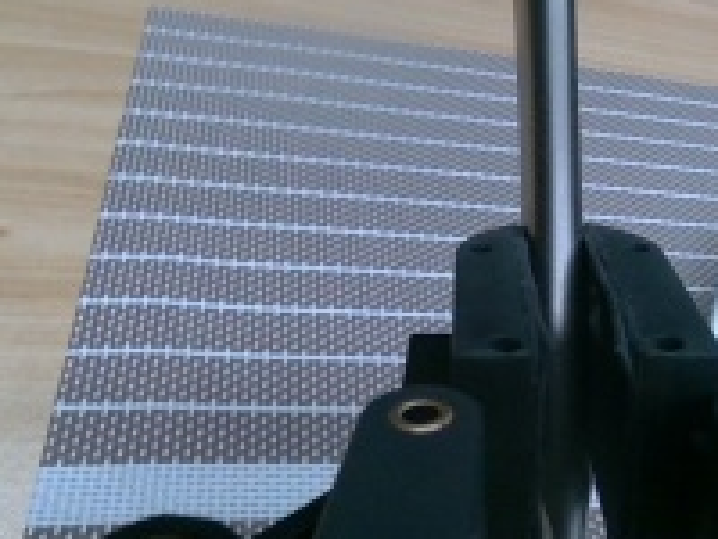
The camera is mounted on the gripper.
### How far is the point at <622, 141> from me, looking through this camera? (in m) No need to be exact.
0.24 meters.

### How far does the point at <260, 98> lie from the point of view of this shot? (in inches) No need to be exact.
9 inches.

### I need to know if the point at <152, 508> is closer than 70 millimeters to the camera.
No.

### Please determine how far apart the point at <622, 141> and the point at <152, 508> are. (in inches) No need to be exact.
7 inches.

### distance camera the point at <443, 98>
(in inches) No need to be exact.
9 inches.

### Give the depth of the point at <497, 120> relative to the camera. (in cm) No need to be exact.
24 centimeters.

